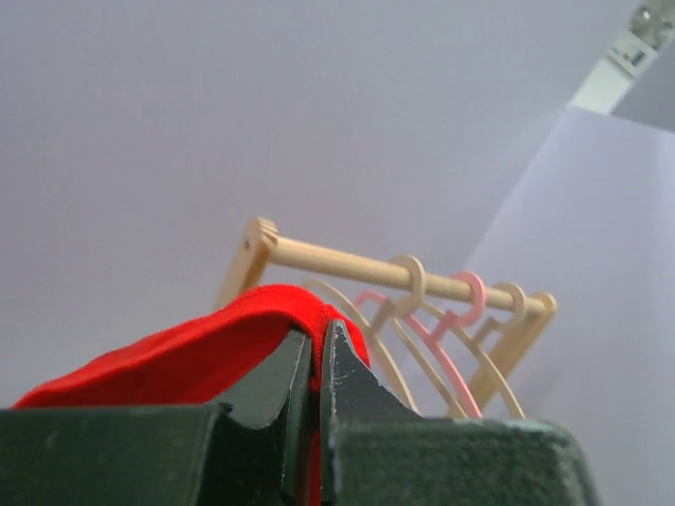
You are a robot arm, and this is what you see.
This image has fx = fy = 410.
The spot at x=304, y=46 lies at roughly 593 mm from the camera.
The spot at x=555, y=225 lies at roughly 886 mm from the camera.
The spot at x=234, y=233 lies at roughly 706 mm from the camera.
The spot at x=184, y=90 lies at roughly 554 mm from the camera.
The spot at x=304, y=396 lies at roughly 77 mm from the camera.
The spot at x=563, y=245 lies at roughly 866 mm from the camera.
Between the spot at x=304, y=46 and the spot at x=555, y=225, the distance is 638 mm.
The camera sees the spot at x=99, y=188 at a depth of 573 mm.
